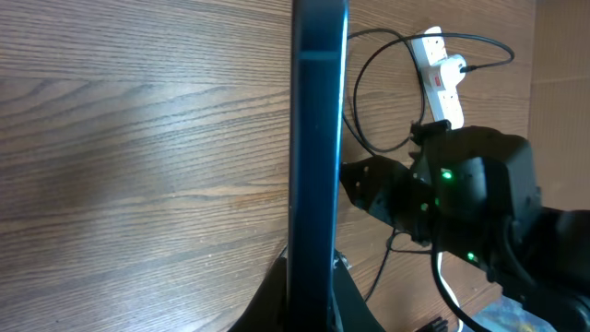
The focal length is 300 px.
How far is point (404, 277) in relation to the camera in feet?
1.919

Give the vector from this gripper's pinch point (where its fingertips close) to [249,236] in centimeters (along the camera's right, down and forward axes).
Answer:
(-6.0, 5.9, 30.0)

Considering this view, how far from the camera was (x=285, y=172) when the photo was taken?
1.364 ft

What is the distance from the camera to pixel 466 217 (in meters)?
0.244

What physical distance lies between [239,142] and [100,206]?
0.164m

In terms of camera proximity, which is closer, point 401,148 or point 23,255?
point 23,255

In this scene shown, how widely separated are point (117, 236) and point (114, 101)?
139mm

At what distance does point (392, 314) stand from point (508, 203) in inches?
17.43

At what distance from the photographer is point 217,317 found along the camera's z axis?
1.250ft

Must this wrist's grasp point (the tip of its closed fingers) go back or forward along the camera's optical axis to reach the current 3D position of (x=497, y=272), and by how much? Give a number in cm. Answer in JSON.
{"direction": "forward", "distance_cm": 13.9}

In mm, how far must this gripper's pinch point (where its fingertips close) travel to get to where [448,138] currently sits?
209

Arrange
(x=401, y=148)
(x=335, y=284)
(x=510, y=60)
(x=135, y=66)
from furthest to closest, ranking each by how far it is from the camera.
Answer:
(x=510, y=60) > (x=401, y=148) > (x=135, y=66) > (x=335, y=284)

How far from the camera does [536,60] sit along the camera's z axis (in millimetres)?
792

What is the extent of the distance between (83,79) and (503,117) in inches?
33.81

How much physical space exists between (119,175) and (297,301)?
30.6 centimetres

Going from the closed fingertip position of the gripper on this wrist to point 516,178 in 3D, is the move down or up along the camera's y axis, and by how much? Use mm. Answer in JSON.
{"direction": "up", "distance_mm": 25}

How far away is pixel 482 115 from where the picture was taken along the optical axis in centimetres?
68.6

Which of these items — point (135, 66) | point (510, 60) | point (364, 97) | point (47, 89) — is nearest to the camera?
point (47, 89)

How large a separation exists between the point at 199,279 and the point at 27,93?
0.843 feet

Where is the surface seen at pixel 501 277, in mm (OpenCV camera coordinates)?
(160, 86, 232)

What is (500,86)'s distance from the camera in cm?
71.8

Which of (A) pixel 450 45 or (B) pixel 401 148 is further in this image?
(A) pixel 450 45

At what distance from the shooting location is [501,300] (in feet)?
2.779

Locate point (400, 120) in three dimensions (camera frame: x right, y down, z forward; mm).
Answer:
(187, -82, 534)

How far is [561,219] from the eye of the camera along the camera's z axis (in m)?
0.233

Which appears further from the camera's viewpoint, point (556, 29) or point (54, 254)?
point (556, 29)

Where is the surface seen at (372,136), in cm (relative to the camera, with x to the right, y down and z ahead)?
(12.8, -4.9, 50.1)
